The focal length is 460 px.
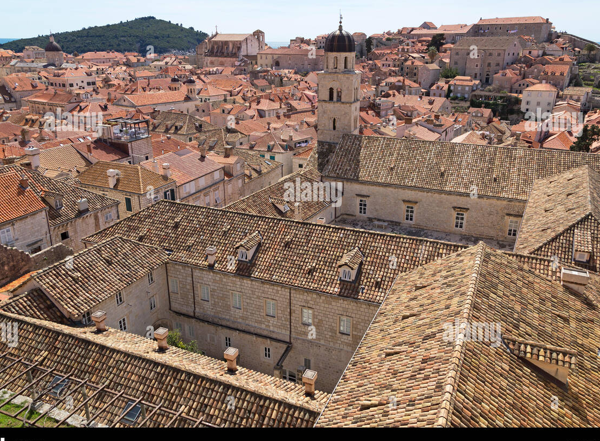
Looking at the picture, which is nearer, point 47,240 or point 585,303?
point 585,303

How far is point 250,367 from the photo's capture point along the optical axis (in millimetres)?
22510

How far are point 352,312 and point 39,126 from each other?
2725 inches

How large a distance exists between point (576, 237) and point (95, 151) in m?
41.3

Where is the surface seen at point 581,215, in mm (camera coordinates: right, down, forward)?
(12875, -235, 20618)

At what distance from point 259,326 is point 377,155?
58.9 feet

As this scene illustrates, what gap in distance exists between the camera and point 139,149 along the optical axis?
45.9 meters

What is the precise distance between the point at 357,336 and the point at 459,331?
8.26m

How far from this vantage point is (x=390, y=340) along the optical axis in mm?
14137

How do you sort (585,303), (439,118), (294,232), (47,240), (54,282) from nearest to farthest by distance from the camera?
(585,303), (54,282), (294,232), (47,240), (439,118)

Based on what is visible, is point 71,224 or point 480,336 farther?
point 71,224

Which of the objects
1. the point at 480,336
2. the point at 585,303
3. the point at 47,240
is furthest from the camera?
the point at 47,240

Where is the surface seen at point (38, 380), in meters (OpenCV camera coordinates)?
(-7.93, 4.87, 14.20)

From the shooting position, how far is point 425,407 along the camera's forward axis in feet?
33.0

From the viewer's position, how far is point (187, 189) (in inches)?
1514

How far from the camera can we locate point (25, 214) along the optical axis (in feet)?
89.7

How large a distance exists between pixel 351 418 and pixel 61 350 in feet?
34.0

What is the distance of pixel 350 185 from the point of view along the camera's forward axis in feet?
114

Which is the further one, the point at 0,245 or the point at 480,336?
the point at 0,245

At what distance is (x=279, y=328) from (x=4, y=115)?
265 feet

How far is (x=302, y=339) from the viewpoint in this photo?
69.7 feet

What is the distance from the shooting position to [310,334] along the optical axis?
20.9m

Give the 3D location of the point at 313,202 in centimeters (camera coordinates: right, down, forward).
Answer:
(101, -135, 3413)
